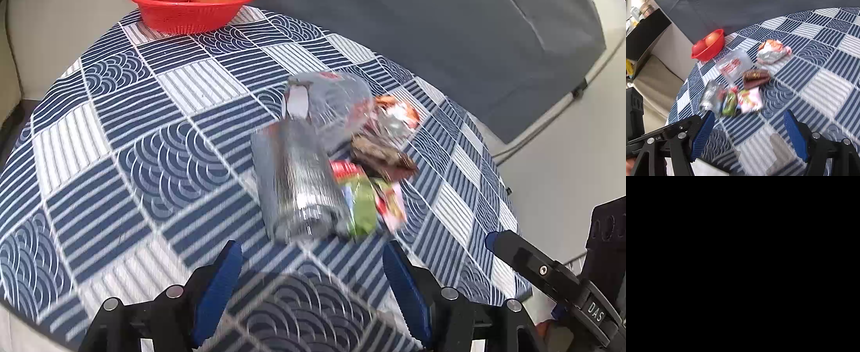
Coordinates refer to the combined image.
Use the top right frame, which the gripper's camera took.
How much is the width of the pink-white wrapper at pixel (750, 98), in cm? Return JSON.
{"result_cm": 5.0}

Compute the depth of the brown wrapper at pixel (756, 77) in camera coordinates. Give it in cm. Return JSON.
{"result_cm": 24.6}

